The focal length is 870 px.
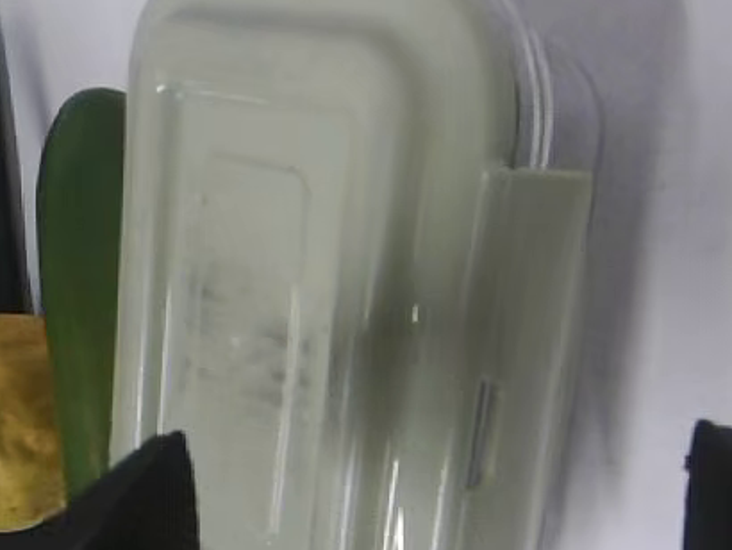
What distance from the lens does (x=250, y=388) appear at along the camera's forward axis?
163 mm

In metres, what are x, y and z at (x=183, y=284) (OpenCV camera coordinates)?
(-0.036, 0.002, 0.176)

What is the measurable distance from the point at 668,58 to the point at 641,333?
0.053 meters

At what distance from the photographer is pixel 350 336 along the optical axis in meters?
0.141

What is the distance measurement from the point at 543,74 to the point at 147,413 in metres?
0.111

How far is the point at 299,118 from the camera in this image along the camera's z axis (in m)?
0.145

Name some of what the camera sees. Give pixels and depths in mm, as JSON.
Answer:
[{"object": "box", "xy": [345, 356], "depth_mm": 142}]

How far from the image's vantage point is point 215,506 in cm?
17.4

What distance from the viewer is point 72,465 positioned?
0.264m

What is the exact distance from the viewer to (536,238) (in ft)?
0.429

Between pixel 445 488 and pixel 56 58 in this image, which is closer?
pixel 445 488

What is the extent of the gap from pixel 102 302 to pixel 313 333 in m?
0.125

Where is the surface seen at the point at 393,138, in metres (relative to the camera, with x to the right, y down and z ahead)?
(0.004, -0.020, 0.130)

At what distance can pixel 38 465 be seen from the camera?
29.7 centimetres

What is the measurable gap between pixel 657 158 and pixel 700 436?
70 mm

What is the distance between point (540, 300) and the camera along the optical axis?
0.441 ft

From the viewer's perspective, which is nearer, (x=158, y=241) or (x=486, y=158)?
(x=486, y=158)

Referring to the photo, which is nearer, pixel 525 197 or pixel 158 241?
pixel 525 197
